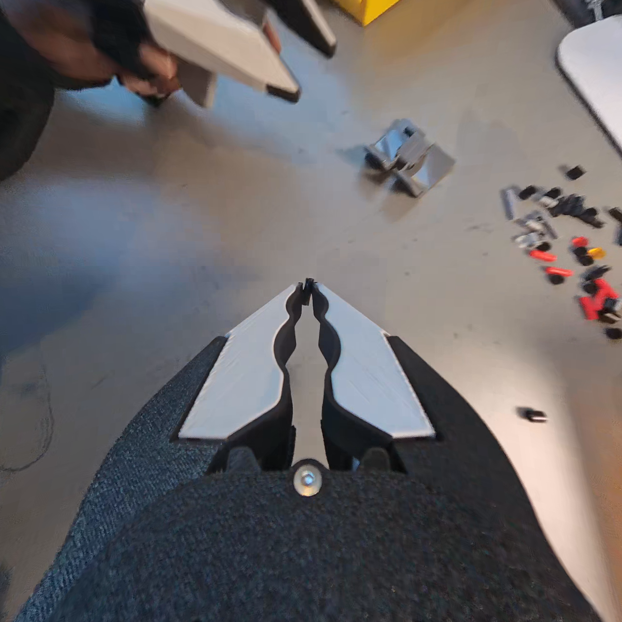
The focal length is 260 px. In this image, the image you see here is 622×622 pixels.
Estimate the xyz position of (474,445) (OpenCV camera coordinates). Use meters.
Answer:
(0.039, 0.032, 0.062)

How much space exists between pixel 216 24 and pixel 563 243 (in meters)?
0.247

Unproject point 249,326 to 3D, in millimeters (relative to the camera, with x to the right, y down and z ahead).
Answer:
(-24, 6, 100)

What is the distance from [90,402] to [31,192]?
0.174 meters

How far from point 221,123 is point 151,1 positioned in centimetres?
12.0

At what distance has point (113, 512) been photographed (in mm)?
50

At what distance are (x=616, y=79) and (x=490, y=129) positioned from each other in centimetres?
11.0

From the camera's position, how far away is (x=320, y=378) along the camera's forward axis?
0.177 m

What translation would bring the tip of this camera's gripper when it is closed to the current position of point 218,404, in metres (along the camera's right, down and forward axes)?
(-0.025, 0.040, -0.082)

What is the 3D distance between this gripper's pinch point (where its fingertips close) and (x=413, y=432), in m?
0.102

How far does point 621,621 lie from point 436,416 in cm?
22.4

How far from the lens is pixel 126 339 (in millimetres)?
185

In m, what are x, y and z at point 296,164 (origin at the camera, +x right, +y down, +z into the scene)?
(-0.012, -0.116, 0.207)

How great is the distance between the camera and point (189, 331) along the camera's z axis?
0.607ft

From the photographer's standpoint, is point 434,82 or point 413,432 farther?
point 434,82

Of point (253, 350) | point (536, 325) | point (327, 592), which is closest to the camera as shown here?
point (327, 592)

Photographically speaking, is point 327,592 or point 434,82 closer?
point 327,592

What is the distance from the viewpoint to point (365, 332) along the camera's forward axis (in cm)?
9.7

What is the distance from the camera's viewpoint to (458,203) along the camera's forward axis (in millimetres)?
199

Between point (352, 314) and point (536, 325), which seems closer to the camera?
point (352, 314)

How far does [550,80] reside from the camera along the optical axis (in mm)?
216

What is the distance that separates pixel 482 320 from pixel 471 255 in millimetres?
48

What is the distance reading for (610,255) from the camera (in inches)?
7.41

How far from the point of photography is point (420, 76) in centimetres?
22.0

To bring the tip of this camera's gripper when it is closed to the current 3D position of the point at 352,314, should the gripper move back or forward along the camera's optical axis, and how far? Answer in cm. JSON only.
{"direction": "back", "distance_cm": 4.4}

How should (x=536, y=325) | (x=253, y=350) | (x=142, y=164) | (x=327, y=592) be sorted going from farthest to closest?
(x=142, y=164), (x=536, y=325), (x=253, y=350), (x=327, y=592)

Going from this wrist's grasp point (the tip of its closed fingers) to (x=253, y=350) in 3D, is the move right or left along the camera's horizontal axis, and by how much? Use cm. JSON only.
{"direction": "left", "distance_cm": 1.9}
